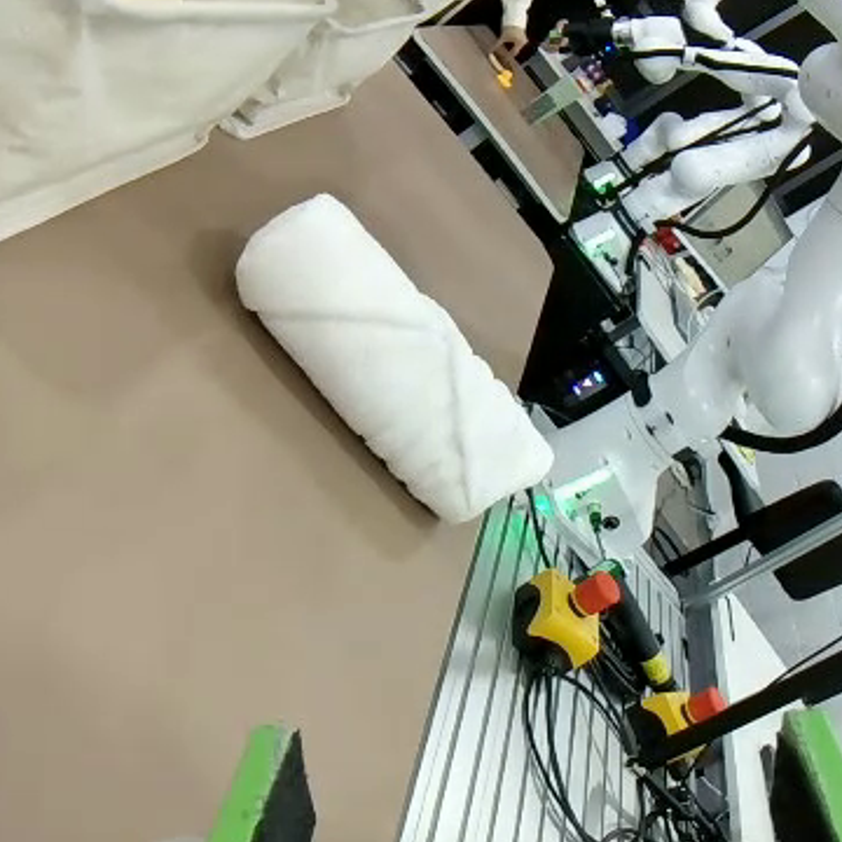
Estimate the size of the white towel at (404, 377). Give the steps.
Real size ≈ 20.6 cm
Opposite edges: (271, 223), (506, 494)
Size in the image = √((506 − 271)² + (494 − 223)²) = 359 px
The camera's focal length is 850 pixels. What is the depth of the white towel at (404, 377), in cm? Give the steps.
Depth = focal length × real size ÷ size in the image = 850 × 20.6 ÷ 359 = 48.8 cm
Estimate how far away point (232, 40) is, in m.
0.354
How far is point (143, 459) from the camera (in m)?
0.345
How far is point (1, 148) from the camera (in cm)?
26.7
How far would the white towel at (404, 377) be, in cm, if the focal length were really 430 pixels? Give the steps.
Depth = focal length × real size ÷ size in the image = 430 × 20.6 ÷ 359 = 24.7 cm
